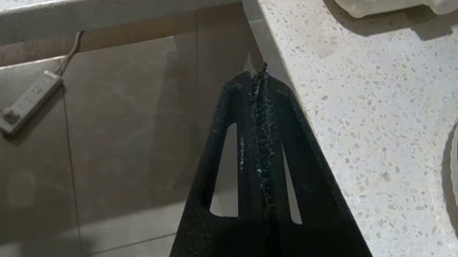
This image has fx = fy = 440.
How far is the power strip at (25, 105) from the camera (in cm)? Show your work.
Real size ≈ 21.8 cm
Endpoints: (1, 130), (57, 74)
Size in the image = √((57 - 1)² + (130 - 74)²) = 79 px
Depth = focal length × real size / size in the image = 440 × 21.8 / 79 = 121.4 cm
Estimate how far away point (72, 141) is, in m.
1.220
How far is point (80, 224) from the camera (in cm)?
110.9
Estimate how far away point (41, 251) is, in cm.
107.2
